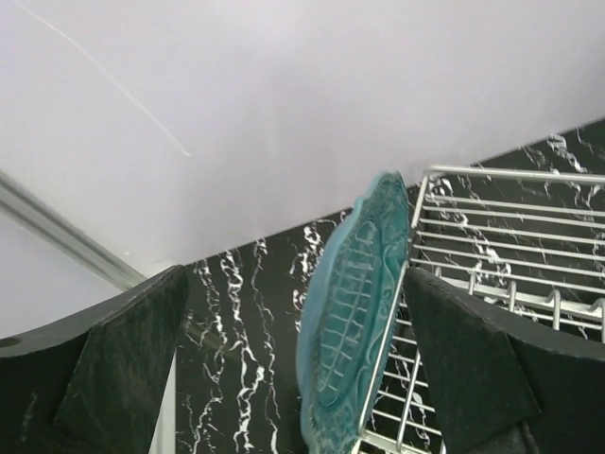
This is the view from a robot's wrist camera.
The spot at <173, 139>: less than 1 metre from camera?
a. Yes b. No
-> a
Which one's nearer, the spot at <234, 405> or the spot at <209, 261>?
a. the spot at <234, 405> b. the spot at <209, 261>
-> a
what is the distance from camera to the spot at <470, 151> minus the distance to the spot at <319, 63>
a. 0.184 metres b. 0.108 metres c. 0.314 metres
-> a
What is the depth value of the spot at <189, 223>?
a. 1.145 metres b. 0.617 metres
-> b
What's the distance from my viewpoint to the spot at <474, 383>?
a. 0.179 metres b. 0.091 metres
-> b
How far would I have to move to get from the spot at <319, 63> to the spot at <173, 139> in a straight line?
a. 0.752 metres b. 0.211 metres c. 0.398 metres d. 0.112 metres
-> b
Report the point-to-point distance between the spot at <470, 151> and the spot at <474, 383>.
a. 2.321 metres b. 4.513 metres c. 0.614 metres d. 1.194 metres
-> c
